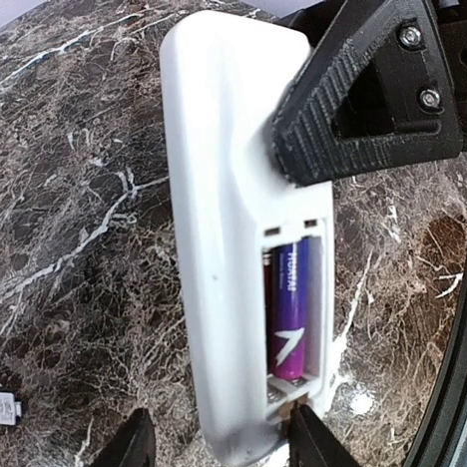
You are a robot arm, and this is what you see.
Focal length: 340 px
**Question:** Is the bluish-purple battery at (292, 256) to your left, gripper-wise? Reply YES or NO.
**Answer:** NO

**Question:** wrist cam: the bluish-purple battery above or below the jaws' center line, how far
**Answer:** That's 4.7 cm up, gripper frame.

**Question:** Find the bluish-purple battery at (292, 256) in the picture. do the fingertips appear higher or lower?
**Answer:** In the picture, the fingertips appear lower than the bluish-purple battery at (292, 256).

